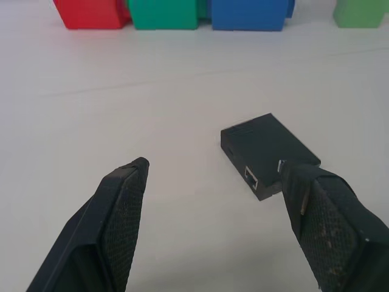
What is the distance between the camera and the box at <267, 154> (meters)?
0.165 meters.

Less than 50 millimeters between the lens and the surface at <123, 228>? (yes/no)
No.

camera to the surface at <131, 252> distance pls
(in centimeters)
7.9 centimeters.

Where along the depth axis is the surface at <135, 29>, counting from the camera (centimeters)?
38.0 centimeters.

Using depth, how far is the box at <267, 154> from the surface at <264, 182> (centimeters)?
2.5 centimeters.

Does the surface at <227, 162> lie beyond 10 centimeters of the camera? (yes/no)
Yes.

